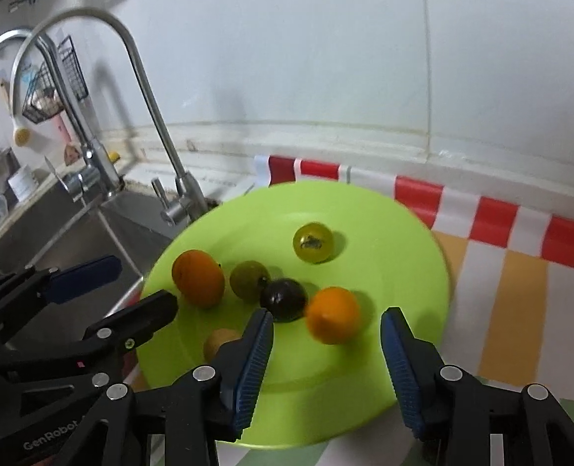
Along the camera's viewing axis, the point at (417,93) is 0.205m out.
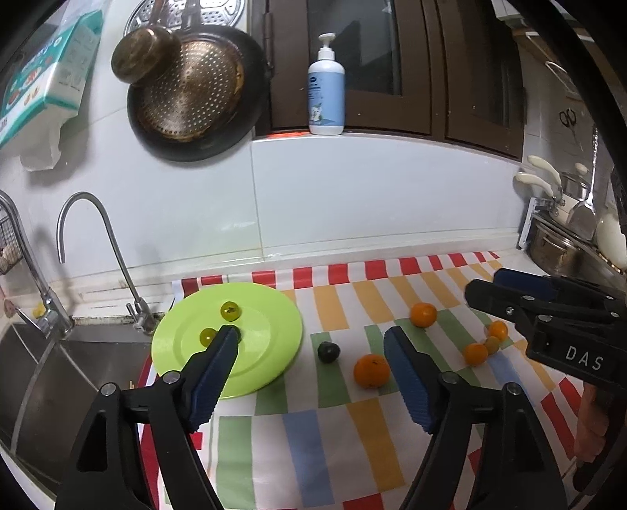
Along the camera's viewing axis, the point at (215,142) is 0.293m out.
